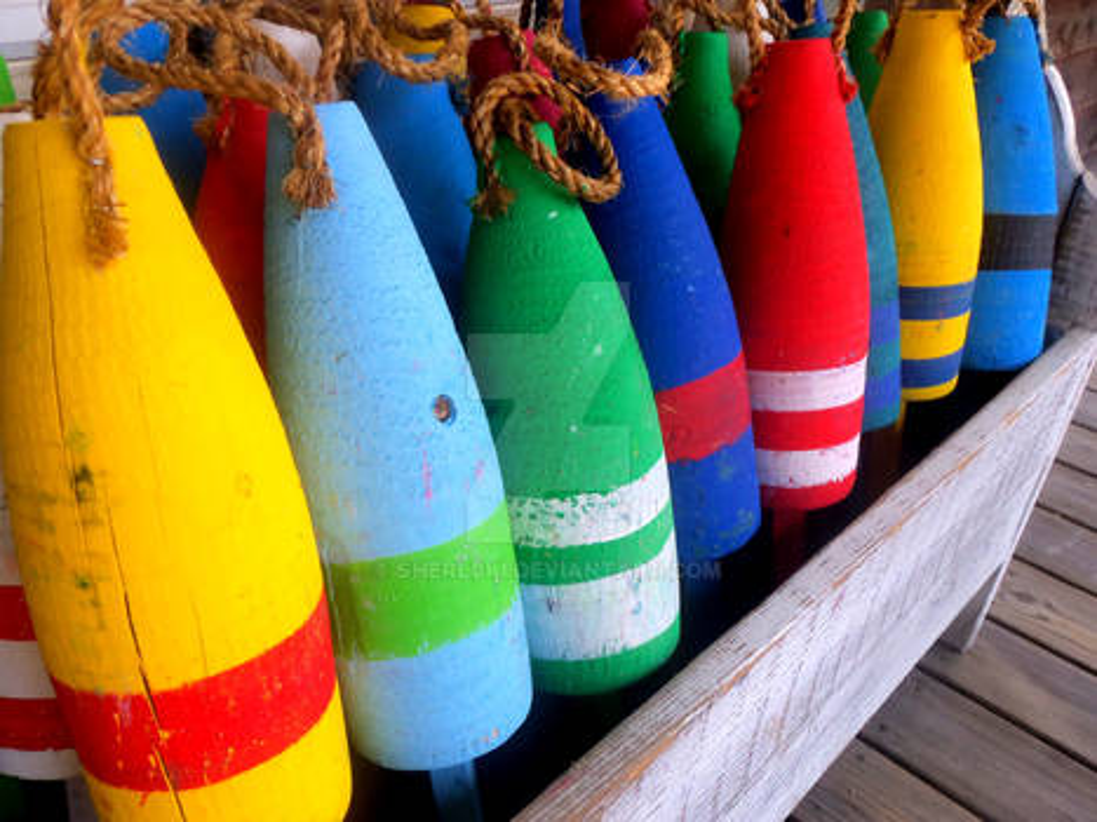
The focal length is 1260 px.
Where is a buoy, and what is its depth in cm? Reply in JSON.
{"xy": [393, 463], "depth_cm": 74.5}
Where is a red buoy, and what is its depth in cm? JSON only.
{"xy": [802, 275], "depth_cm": 94.9}
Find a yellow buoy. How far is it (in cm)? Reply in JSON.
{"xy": [931, 191], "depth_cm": 107.7}
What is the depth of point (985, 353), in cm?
124.8
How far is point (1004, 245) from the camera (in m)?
1.20
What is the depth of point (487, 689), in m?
0.81
